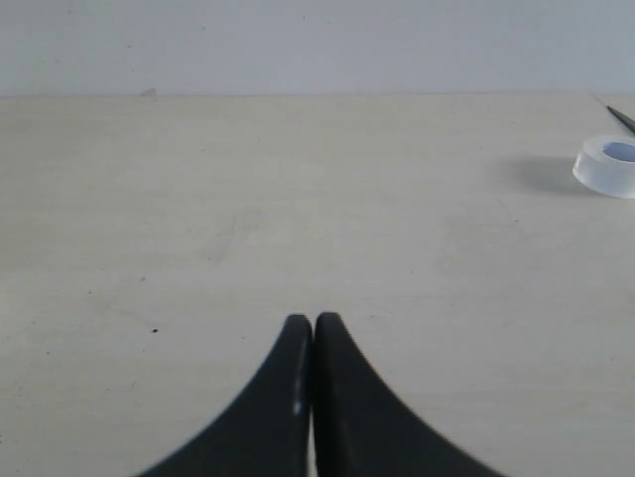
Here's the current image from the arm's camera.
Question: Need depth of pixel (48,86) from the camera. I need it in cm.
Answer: 68.1 cm.

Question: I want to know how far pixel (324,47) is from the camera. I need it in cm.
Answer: 64.6 cm.

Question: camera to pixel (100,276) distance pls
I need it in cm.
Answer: 38.8 cm.

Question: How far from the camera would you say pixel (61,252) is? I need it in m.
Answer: 0.412 m.

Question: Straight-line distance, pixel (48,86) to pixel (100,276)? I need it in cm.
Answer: 42.0 cm.

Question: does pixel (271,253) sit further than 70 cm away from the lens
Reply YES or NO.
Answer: NO.

